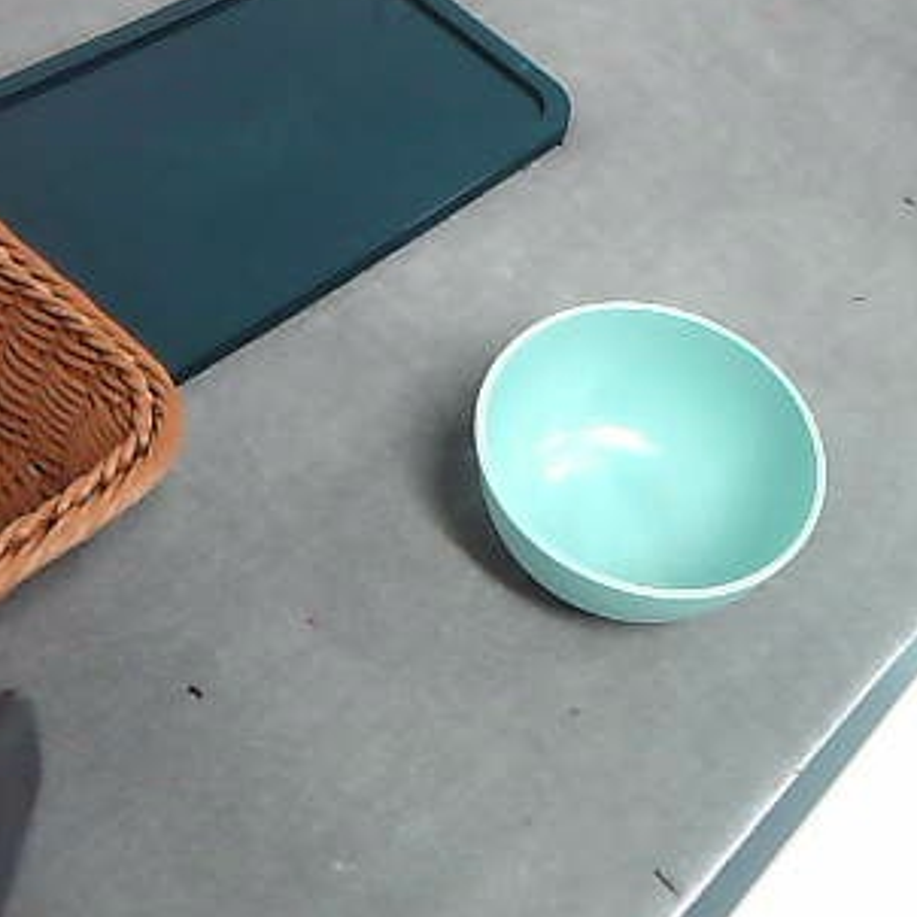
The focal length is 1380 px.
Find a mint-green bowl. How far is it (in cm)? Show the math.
Position in the image: (648, 456)
Opposite edges: (611, 305), (689, 614)
Apparent span = √((689 - 611)² + (614 - 305)²) = 319 px
Physical span ≈ 11.5 cm
Distance from the camera = focal length · physical span / apparent span = 1380 · 11.5 / 319 = 49.7 cm
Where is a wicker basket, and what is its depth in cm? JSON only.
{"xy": [34, 417], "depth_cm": 45.8}
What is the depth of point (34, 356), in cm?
44.8
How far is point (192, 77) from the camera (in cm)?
60.2
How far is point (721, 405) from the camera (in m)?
0.50
